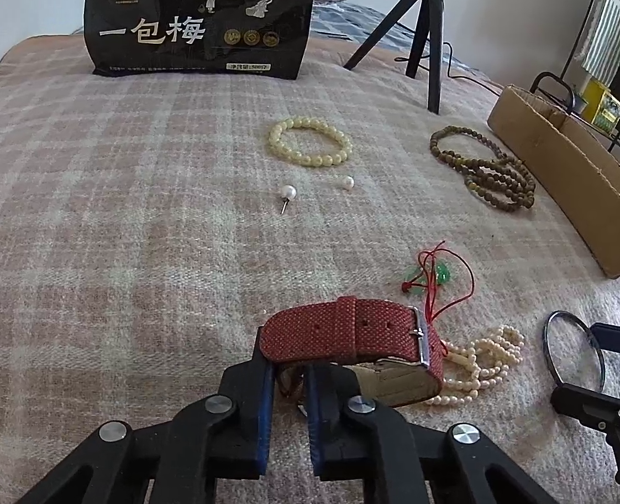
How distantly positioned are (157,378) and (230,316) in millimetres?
40

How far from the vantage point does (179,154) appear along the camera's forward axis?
0.663 feet

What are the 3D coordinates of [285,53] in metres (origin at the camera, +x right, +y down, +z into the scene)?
(-0.022, -0.206, 0.310)

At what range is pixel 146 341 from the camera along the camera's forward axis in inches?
4.76

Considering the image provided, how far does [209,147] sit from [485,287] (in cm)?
19.6

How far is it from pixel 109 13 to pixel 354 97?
0.887 ft

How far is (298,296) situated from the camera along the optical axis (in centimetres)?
15.2

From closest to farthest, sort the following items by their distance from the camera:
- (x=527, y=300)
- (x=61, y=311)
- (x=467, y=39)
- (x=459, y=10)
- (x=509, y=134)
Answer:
(x=61, y=311) < (x=527, y=300) < (x=509, y=134) < (x=459, y=10) < (x=467, y=39)

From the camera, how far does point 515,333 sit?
16.1cm

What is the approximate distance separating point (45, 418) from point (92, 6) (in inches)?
14.00

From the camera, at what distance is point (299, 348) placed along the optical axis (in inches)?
3.68

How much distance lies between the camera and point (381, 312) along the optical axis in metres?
0.097

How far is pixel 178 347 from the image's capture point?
12.3 cm

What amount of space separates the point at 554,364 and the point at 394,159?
7.34 inches

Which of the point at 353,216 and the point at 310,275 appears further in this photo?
the point at 353,216

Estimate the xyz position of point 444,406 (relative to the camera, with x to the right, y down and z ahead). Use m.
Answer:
(0.059, 0.067, 0.130)

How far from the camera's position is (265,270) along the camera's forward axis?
6.19 inches

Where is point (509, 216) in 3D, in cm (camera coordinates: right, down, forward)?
(16.1, -2.8, 24.0)

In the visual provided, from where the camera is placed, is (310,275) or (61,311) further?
(310,275)

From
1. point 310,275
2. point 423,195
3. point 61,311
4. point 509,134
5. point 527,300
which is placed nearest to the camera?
point 61,311

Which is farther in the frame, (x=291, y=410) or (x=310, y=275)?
(x=310, y=275)

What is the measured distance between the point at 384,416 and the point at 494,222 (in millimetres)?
206

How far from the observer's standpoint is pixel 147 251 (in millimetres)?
148
